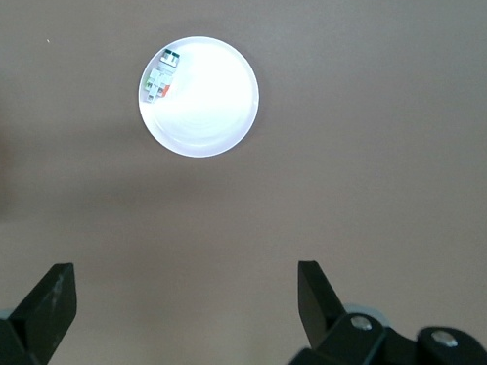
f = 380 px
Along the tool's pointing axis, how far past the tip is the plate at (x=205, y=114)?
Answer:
440 millimetres
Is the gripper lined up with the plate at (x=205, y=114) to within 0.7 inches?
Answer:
No
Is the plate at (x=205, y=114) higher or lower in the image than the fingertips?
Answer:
Higher
